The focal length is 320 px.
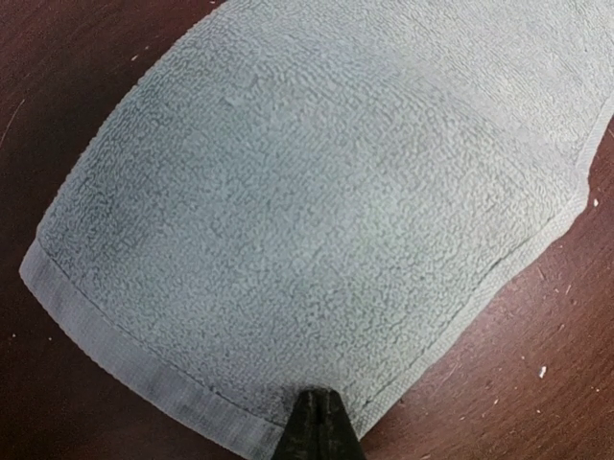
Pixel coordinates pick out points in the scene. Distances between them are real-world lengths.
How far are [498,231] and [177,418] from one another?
12.6cm

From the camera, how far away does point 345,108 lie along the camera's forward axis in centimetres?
9.1

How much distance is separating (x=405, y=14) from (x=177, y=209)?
101mm

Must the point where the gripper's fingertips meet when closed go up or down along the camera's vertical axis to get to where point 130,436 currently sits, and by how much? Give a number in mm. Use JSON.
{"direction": "down", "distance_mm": 22}

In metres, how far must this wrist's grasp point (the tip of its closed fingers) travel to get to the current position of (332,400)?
0.012

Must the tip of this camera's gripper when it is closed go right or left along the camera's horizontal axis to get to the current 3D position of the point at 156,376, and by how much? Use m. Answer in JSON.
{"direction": "left", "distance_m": 0.054}

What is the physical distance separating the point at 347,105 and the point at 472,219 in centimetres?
5.3

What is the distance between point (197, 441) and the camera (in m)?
0.095

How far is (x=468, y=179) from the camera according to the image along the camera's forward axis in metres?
0.093

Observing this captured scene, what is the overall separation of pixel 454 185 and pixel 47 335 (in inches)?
6.15

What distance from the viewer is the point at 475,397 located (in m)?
0.099

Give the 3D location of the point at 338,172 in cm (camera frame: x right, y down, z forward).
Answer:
(0.7, -2.0, 9.2)

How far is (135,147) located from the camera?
90mm

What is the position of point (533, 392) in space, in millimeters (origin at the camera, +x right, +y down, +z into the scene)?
(89, 62, 100)

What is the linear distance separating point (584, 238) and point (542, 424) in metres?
0.082

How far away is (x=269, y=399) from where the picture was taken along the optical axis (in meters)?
0.094

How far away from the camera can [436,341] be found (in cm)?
9.5

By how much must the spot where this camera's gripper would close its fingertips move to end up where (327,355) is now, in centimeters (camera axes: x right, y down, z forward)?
(0.3, -1.8, 0.1)

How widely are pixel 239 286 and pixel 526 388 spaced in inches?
4.55

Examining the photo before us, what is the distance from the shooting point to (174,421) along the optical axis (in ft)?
0.309

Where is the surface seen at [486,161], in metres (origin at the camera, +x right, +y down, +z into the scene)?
(0.056, -0.026, 0.093)

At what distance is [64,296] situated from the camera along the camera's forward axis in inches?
3.57
